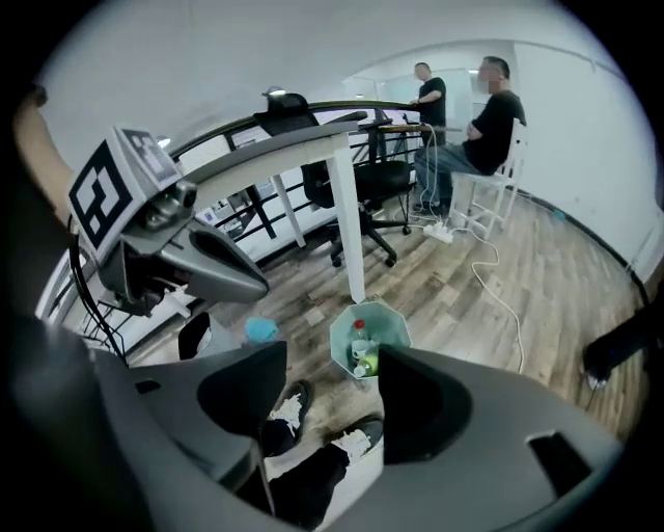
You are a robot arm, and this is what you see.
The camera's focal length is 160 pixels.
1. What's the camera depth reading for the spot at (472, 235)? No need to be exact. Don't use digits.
thirty-seven inches
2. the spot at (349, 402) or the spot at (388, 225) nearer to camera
the spot at (349, 402)
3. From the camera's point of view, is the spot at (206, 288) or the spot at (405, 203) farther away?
the spot at (405, 203)
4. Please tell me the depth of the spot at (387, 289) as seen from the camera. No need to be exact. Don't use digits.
thirty-two inches
